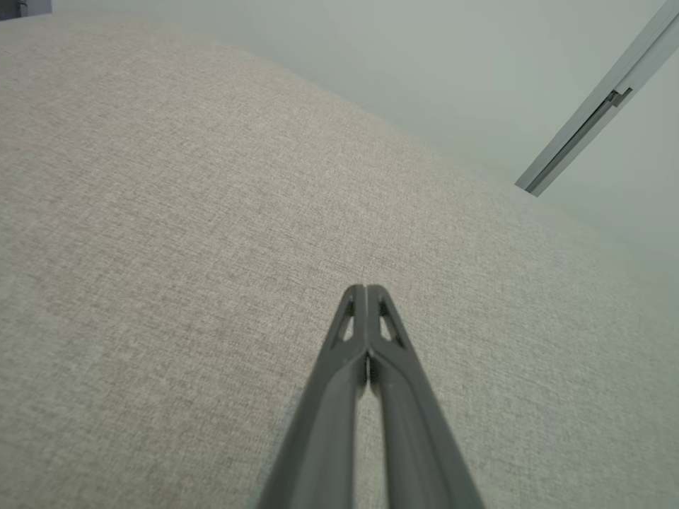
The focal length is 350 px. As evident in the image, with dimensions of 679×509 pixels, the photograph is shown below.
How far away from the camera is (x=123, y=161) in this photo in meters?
0.192

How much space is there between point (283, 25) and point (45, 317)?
61.5 centimetres

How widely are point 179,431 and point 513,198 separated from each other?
13.80 inches

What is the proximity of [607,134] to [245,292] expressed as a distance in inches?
28.75

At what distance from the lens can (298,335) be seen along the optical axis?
0.154 m

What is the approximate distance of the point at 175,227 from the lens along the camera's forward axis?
17.3 cm

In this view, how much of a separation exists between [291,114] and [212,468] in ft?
0.840

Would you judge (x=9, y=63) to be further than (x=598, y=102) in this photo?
No

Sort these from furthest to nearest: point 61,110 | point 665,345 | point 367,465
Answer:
point 665,345, point 61,110, point 367,465

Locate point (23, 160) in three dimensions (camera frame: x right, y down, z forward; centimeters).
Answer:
(-14.9, -4.4, 17.3)

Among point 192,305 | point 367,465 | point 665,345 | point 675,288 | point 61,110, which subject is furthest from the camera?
point 675,288

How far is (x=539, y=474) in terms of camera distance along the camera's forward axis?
0.475 ft

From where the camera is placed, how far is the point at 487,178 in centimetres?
36.0

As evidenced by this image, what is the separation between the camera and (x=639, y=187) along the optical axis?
0.629 meters

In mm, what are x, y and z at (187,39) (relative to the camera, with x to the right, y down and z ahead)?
(-140, -199, 338)

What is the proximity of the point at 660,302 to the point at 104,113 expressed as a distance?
494 mm

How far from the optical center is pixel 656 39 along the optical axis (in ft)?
1.617

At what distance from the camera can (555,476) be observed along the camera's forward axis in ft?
0.479

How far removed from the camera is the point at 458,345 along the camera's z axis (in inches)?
7.00

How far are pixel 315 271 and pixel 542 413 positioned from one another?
0.140 m

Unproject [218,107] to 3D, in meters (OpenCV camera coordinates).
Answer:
(-0.087, -0.105, 0.261)

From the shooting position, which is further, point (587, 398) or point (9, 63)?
point (9, 63)
